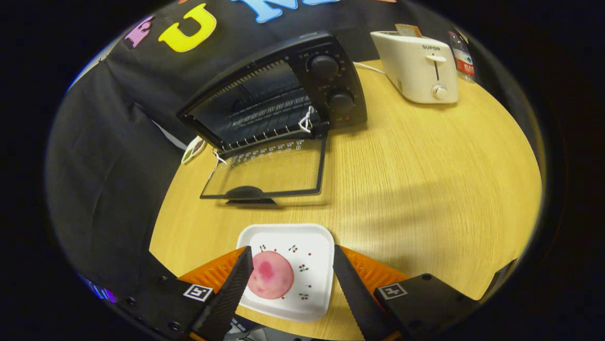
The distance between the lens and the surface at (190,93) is 64 cm.
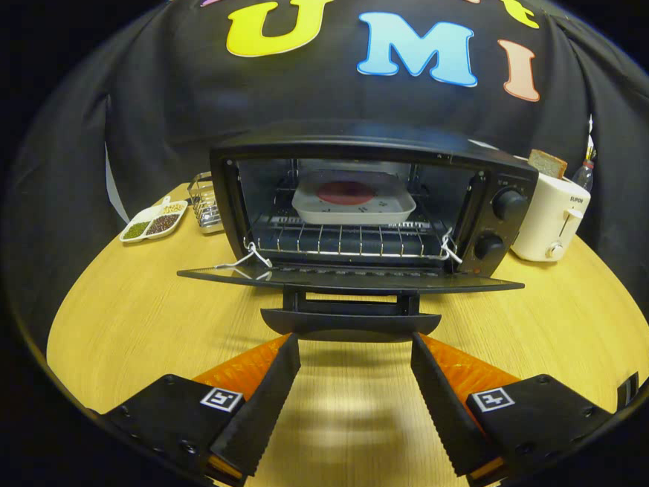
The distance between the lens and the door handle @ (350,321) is 14 cm.
